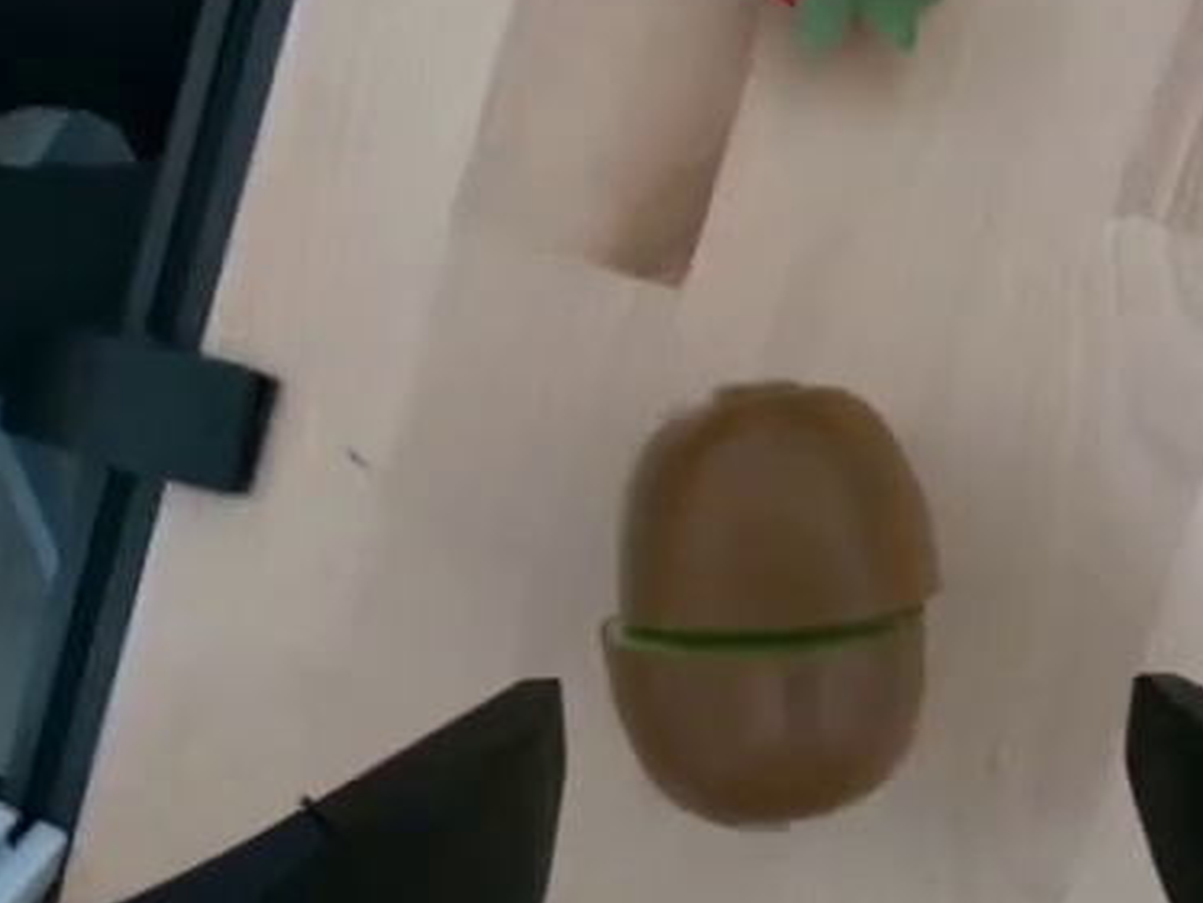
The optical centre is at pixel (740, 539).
Estimate the offset from the camera to the brown kiwi in centimetres, expressed along x right, y up, z backward.
(0.5, -0.4, -14.0)

